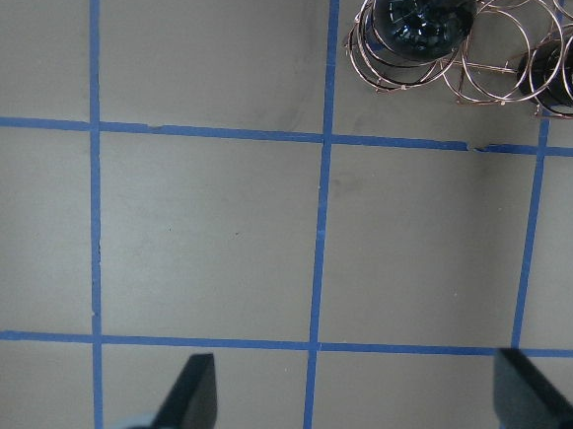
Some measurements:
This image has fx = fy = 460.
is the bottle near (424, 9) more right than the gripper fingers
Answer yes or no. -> yes
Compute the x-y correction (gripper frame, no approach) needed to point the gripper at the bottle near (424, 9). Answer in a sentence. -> It's 2.2 in right and 6.4 in up in the gripper's frame.
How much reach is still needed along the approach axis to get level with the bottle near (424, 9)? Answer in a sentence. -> The along-axis distance from the fingertips to the bottle near (424, 9) works out to 5.7 in.
